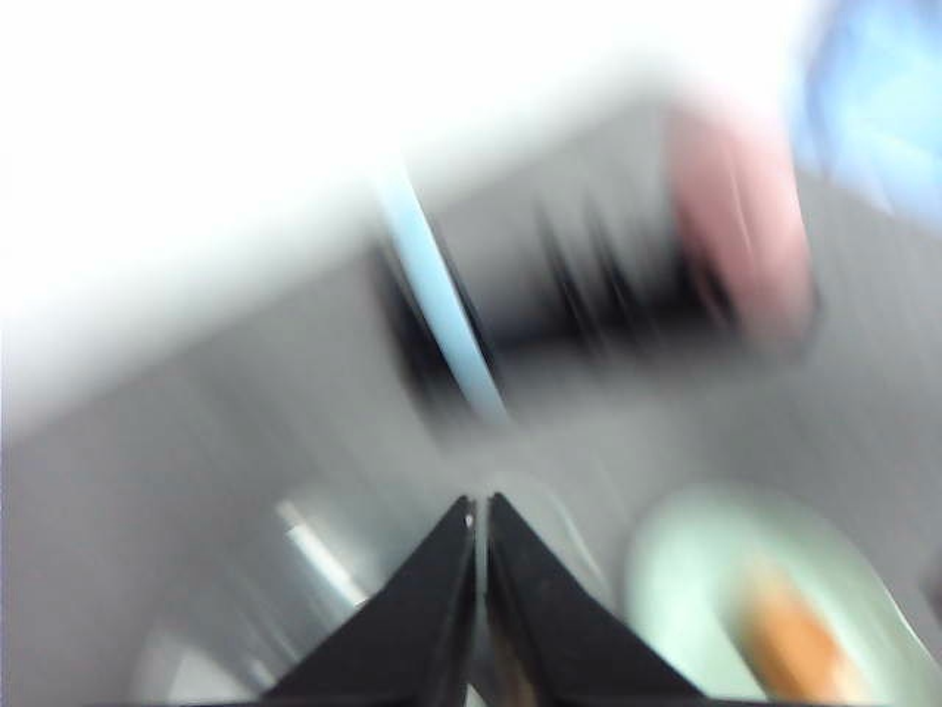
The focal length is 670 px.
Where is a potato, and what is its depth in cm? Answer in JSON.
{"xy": [795, 648], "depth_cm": 47.2}
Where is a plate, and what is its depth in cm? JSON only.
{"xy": [692, 589], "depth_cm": 52.4}
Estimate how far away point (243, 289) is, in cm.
70.9
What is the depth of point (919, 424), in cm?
63.6
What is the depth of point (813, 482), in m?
0.591
